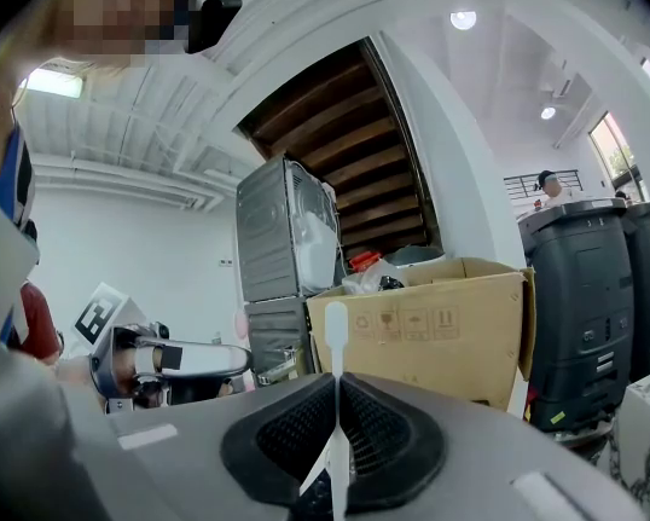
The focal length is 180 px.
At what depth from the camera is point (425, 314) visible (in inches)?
12.83

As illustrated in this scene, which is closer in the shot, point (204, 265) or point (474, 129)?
point (474, 129)

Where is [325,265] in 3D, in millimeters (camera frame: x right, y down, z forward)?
(3, 27, 1045)

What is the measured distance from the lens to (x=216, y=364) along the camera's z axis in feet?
0.437

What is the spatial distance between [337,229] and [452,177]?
2.603ft

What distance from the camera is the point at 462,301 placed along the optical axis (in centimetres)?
29.0

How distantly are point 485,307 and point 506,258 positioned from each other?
11.98 inches

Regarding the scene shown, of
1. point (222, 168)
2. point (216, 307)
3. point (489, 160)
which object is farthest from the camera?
point (216, 307)

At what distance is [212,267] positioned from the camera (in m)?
2.381

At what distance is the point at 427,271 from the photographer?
0.792 m

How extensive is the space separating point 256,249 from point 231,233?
1.984 m

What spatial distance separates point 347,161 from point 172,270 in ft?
7.899

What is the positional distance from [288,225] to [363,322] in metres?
0.691

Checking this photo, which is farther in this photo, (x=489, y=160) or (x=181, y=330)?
(x=181, y=330)

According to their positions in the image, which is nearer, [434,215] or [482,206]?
[482,206]

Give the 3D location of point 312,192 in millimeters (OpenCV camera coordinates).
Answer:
(-85, -441, 1167)

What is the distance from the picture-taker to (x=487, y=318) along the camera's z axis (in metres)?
0.264

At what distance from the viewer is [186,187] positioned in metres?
1.894

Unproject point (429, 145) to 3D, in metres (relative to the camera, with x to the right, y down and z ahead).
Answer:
(0.766, -0.890, 1.153)

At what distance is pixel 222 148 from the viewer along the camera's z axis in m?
1.557

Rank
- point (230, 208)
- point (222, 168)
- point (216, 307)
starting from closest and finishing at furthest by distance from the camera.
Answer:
point (222, 168)
point (216, 307)
point (230, 208)

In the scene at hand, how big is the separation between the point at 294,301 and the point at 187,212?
239.2cm

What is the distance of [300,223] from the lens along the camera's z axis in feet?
3.304
